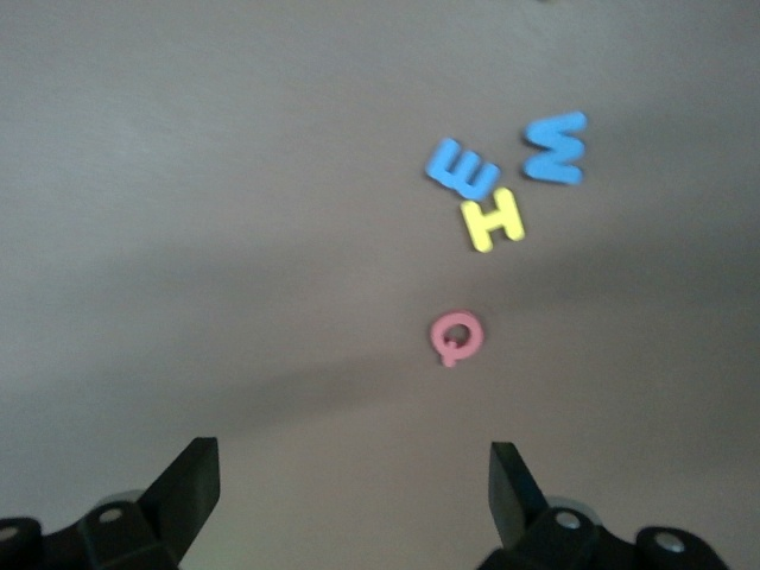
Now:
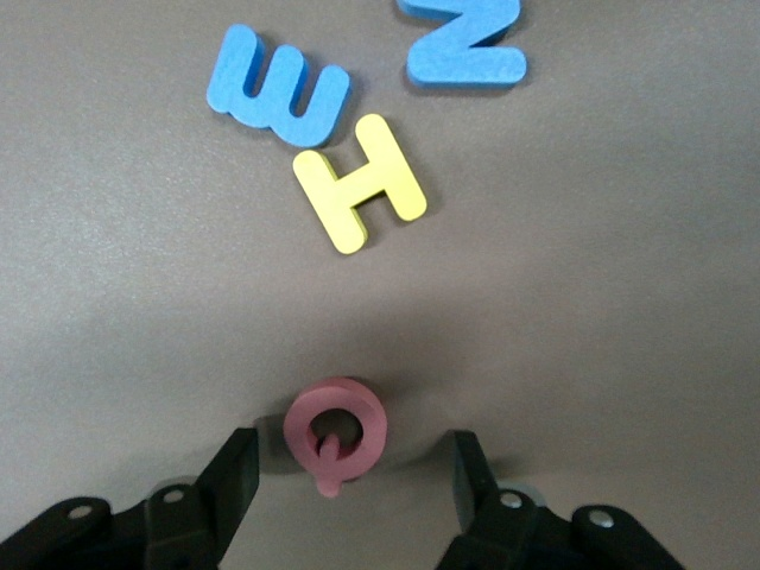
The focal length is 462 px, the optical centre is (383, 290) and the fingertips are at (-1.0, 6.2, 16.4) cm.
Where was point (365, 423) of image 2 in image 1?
[473, 333]
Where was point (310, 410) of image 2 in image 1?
[446, 323]
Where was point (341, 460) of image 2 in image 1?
[457, 349]
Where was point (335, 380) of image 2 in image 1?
[462, 310]
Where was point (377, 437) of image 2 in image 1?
[478, 340]
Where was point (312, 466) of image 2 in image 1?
[442, 350]
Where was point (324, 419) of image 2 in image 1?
[452, 328]
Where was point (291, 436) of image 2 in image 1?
[433, 334]
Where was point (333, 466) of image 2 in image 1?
[452, 351]
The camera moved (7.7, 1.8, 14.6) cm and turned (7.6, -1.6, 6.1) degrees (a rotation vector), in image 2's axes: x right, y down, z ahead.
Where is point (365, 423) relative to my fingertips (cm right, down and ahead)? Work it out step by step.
Match in image 1: (473, 333)
Lens distortion: small
With the camera's turn undone = (473, 333) rotated by (-7.6, 1.6, -6.1) degrees = (496, 385)
Shift in x = 496 - 365 = 131 px
Pixels from centre = 496 - 383 = 113 px
Depth = (focal length * move right - pixels from centre * move ahead) / shift = (462 * 7.7 - 113 * 14.6) / 131 = (3557.4 - 1649.8) / 131 = 1907.6 / 131 = 14.6 cm
Right of the camera = (x - centre x) * depth / focal length = (365 - 383) * 14.6 / 462 = -0.6 cm
Down from the camera = (y - centre y) * depth / focal length = (423 - 290) * 14.6 / 462 = 4.2 cm
From the fingertips = (right, down, depth) - fingertips = (-0.6, 4.2, 14.6) - (-1.0, 6.2, 16.4) = (0.4, -2.0, -1.8) cm
Between the fingers? no
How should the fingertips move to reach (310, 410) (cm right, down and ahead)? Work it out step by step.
Match in image 1: (446, 323)
Lens distortion: small
With the camera's turn undone = (446, 323) rotated by (-7.6, 1.6, -6.1) degrees = (467, 378)
Shift in x = 467 - 310 = 157 px
Pixels from centre = 467 - 383 = 84 px
Depth = (focal length * move right - pixels from centre * move ahead) / shift = (462 * 7.7 - 84 * 14.6) / 157 = (3557.4 - 1226.4) / 157 = 2331 / 157 = 14.8 cm
Right of the camera = (x - centre x) * depth / focal length = (310 - 383) * 14.8 / 462 = -2.3 cm
Down from the camera = (y - centre y) * depth / focal length = (410 - 290) * 14.8 / 462 = 3.8 cm
From the fingertips = (right, down, depth) - fingertips = (-2.3, 3.8, 14.8) - (-1.0, 6.2, 16.4) = (-1.3, -2.4, -1.6) cm
Between the fingers? no
